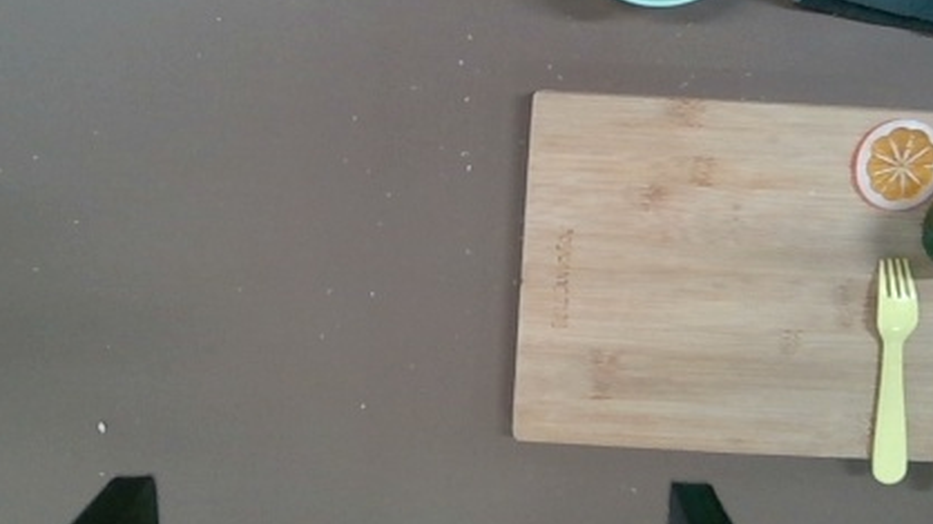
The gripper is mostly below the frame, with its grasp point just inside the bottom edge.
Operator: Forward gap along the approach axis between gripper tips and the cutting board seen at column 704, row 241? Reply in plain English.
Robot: Only counting the approach direction, the cutting board seen at column 704, row 241 is forward of the fingertip plane by 39.1 cm.
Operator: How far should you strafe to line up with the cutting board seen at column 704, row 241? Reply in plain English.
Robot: In the left-right direction, the cutting board seen at column 704, row 241 is displaced from the claw by 16.0 cm right.
